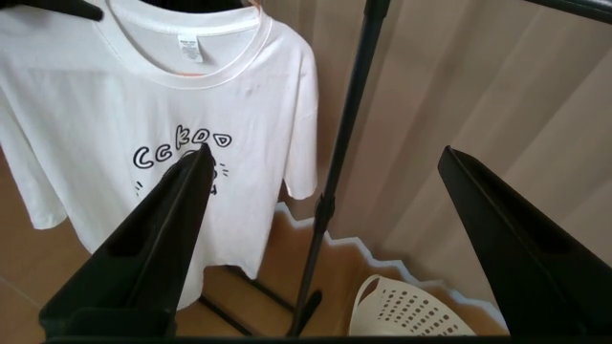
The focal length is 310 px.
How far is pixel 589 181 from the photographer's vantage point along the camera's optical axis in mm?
743

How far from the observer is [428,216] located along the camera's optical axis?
3.566 ft

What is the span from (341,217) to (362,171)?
1.037 feet

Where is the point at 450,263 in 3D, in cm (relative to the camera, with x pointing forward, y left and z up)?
(120.4, -58.4, -36.0)

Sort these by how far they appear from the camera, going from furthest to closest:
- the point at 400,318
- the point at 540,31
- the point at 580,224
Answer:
1. the point at 400,318
2. the point at 580,224
3. the point at 540,31

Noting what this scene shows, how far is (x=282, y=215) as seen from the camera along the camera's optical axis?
1.513 metres

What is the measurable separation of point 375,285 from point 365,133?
504mm

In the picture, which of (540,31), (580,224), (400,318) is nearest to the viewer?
(540,31)

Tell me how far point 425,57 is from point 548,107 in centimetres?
29.0

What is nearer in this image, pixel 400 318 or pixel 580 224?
pixel 580 224

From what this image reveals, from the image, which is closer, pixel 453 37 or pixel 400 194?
pixel 453 37

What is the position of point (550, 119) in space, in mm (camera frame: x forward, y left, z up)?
(680, -557, 119)

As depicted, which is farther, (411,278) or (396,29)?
(411,278)

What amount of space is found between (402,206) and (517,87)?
0.567 meters

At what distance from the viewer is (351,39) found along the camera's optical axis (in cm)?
79.8

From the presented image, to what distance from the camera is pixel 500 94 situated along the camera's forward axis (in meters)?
0.694

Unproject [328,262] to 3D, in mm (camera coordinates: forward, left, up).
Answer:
(1380, -114, -405)

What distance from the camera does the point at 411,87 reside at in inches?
31.71

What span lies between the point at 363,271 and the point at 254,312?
0.504 metres

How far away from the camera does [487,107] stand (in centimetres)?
72.9

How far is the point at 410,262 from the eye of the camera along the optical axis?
4.328 feet

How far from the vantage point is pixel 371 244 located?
1382 mm

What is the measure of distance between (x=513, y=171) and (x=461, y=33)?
0.397 meters
